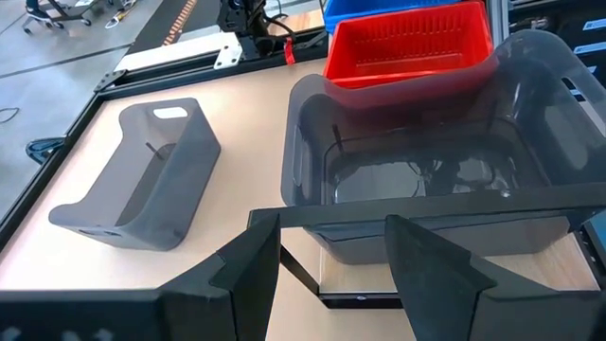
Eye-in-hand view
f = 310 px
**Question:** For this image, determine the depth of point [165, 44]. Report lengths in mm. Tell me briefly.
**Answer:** Point [165, 44] appears at a camera distance of 2725 millimetres.

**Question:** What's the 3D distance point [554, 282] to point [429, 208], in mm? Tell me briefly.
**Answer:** As the crow flies, point [554, 282] to point [429, 208] is 161 millimetres.

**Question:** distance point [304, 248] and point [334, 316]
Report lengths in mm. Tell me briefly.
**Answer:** Between point [304, 248] and point [334, 316], the distance is 75 millimetres.

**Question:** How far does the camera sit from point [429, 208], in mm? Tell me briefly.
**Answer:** The range from the camera to point [429, 208] is 130 millimetres.

